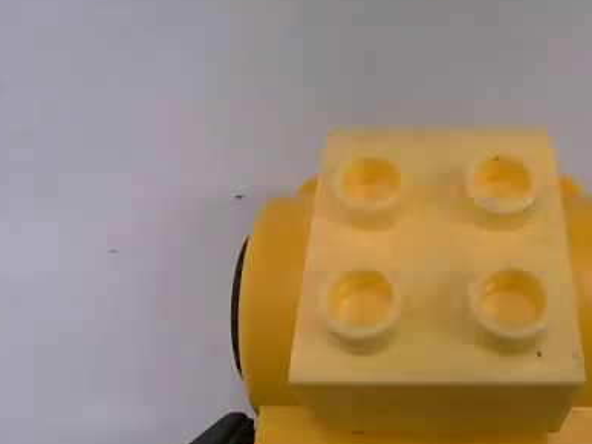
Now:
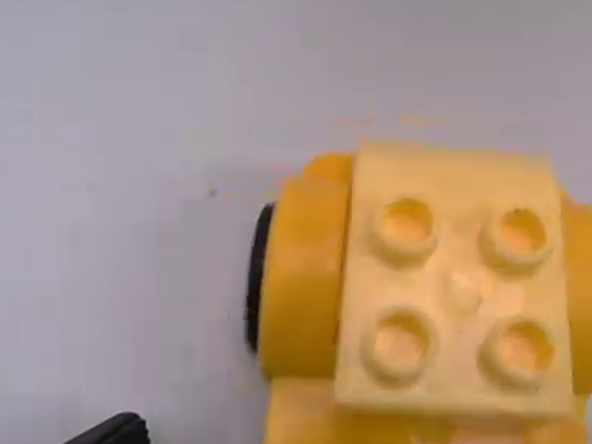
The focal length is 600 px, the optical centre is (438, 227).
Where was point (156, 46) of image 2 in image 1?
[179, 66]
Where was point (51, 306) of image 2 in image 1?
[84, 314]
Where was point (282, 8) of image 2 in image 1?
[296, 17]
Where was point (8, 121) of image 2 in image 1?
[47, 148]
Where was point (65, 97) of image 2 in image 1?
[97, 120]
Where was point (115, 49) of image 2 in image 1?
[142, 73]
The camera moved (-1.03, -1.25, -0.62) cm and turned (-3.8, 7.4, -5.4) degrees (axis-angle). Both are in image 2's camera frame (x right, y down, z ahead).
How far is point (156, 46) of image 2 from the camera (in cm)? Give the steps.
Same point in image 1: (179, 66)
Lens distortion: small
Without the rotation = (179, 66) rotated by (3.8, -7.4, 5.4) degrees = (94, -20)
Disparity in y = -20 - 46 = -66 px
Pixels from centre = -20 - 227 = -247 px
Depth = (focal length · move down - pixels from centre · move ahead) / disparity = (600 · (-1.25) - (-247) · (-0.62)) / (-66) = (-750 - 153.14) / (-66) = -903.14 / (-66) = 13.7 cm
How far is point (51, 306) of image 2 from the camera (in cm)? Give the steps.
Same point in image 1: (84, 314)
Lens distortion: small
Without the rotation = (84, 314) rotated by (3.8, -7.4, 5.4) degrees = (-33, 239)
Disparity in x = -33 - 51 = -84 px
Pixels from centre = -33 - 438 = -471 px
Depth = (focal length · move right - pixels from centre · move ahead) / disparity = (600 · (-1.03) - (-471) · (-0.62)) / (-84) = (-618 - 292.02) / (-84) = -910.02 / (-84) = 10.8 cm
